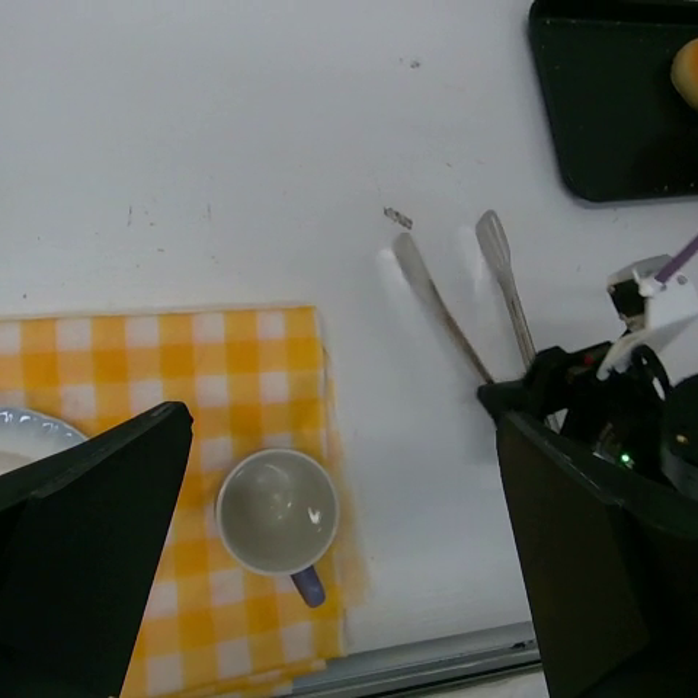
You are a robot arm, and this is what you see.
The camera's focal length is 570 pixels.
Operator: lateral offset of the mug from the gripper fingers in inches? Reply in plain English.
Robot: 2.4 inches left or so.
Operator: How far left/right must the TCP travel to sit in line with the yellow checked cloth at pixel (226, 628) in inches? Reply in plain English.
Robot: Roughly 3.9 inches left.
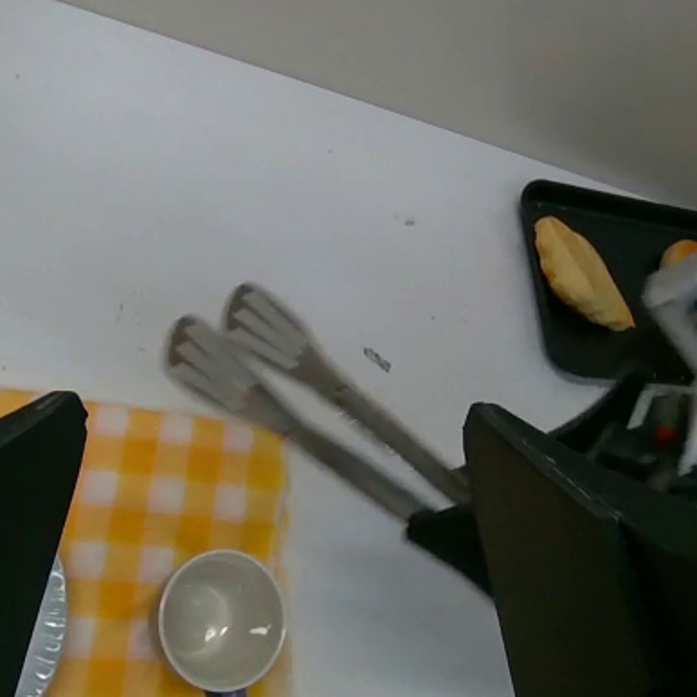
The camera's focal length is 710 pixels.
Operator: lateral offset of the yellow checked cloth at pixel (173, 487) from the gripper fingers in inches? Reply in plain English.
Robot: 3.6 inches left or so.
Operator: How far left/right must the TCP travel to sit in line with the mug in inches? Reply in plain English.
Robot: Roughly 1.9 inches left.
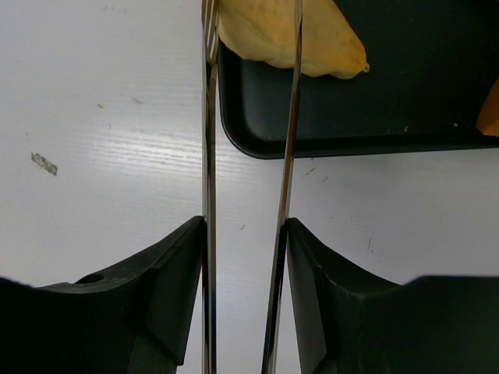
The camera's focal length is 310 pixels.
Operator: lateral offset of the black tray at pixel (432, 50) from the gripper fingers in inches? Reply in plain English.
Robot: 5.9 inches right or so.
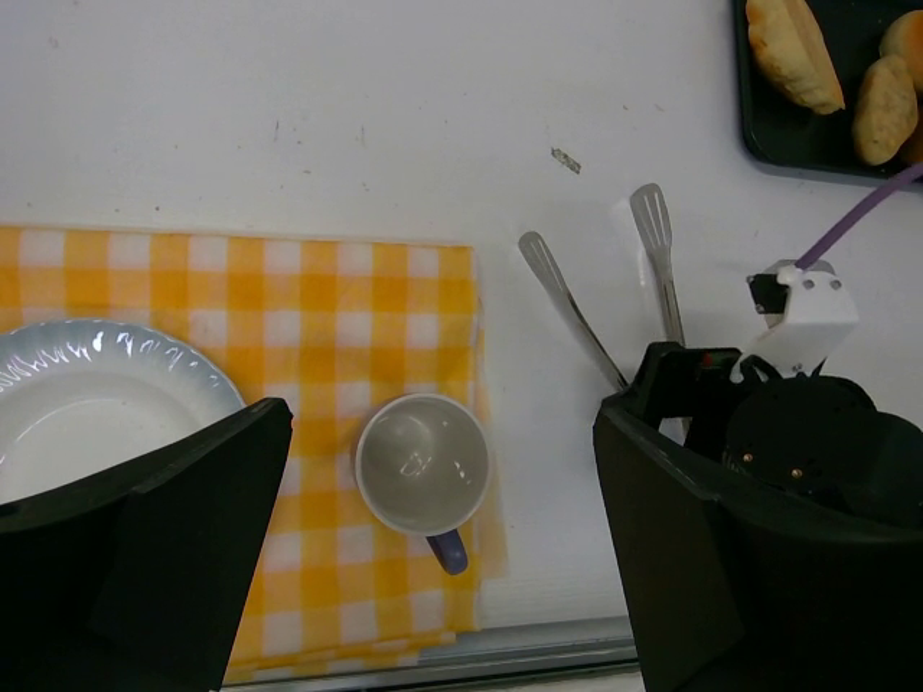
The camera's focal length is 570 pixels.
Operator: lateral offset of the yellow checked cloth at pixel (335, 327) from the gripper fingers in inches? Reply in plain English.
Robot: 3.4 inches left or so.
